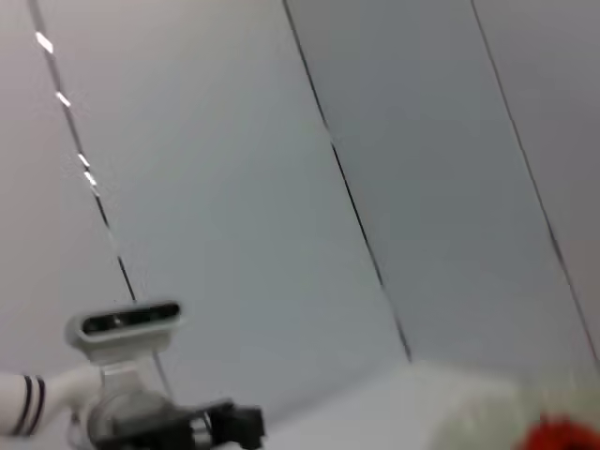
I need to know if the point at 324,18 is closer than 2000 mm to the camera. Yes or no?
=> Yes.
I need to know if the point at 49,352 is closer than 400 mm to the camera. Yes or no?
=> No.
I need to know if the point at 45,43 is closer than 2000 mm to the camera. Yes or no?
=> Yes.
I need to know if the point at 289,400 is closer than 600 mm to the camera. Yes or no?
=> No.
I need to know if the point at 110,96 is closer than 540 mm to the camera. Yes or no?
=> No.
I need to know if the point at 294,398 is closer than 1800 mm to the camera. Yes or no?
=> Yes.
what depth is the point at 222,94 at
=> About 974 mm.
